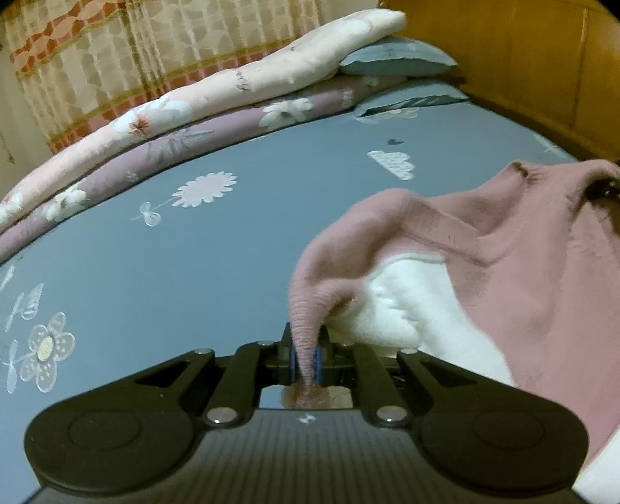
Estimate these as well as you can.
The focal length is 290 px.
(1) Roughly how far is the point at x=262, y=137 from the point at x=430, y=34 in the actual scene?
Solution: 82.5 centimetres
(2) Which of the point at x=421, y=107 and the point at x=275, y=266 is at the front, depth-wise?
Solution: the point at x=275, y=266
(3) How far away from the viewer does the point at x=334, y=36 sit?
Solution: 64.3 centimetres
(4) Next, the distance between the point at x=421, y=107 and the point at x=275, y=266.
Solution: 74.4 centimetres
(5) Please tell me the depth of the point at x=430, y=34 as seen from the camera.
Solution: 80.2 centimetres
(6) Which is at less depth: the point at x=238, y=327 or the point at x=262, y=137?
Solution: the point at x=238, y=327
(7) Tell me how far into the scene the point at x=171, y=73 sits, measured from the camera.
Solution: 160.4 centimetres
